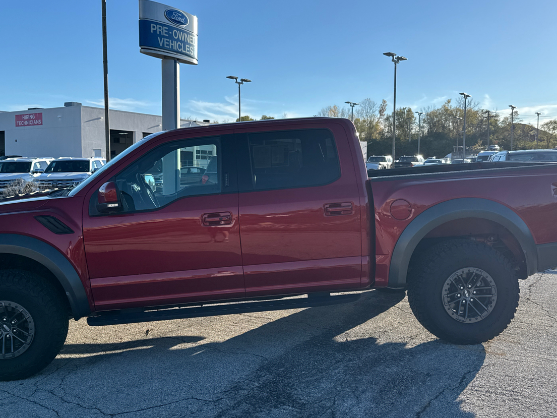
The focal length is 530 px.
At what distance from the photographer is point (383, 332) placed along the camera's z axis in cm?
510

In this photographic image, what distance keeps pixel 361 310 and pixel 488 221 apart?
1.76m

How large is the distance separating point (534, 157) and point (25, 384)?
12.7m

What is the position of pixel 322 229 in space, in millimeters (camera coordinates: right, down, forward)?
(360, 164, 4319)

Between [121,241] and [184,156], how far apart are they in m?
0.87

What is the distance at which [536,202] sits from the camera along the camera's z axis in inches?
184

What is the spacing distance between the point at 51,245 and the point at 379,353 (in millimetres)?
2837

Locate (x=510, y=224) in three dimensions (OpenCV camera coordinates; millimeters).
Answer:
(1977, 128, 4597)

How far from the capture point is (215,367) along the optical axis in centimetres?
424

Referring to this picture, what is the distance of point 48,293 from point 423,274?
122 inches

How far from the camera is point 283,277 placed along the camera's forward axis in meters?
4.31

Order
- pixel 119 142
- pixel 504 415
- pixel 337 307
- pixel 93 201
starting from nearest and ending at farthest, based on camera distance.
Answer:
pixel 504 415 → pixel 93 201 → pixel 337 307 → pixel 119 142

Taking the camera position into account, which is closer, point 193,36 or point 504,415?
point 504,415

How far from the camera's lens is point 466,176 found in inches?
184

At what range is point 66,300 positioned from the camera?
13.8 feet

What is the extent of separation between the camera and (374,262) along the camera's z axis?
14.7 feet

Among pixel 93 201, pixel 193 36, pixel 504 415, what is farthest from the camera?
pixel 193 36

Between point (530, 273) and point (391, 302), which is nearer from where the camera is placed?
point (530, 273)

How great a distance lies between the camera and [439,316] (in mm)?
4584

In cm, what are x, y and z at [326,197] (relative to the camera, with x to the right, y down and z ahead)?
(39, -9, 434)

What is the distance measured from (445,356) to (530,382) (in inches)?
27.2

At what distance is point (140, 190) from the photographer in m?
4.24

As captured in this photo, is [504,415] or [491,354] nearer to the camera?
[504,415]
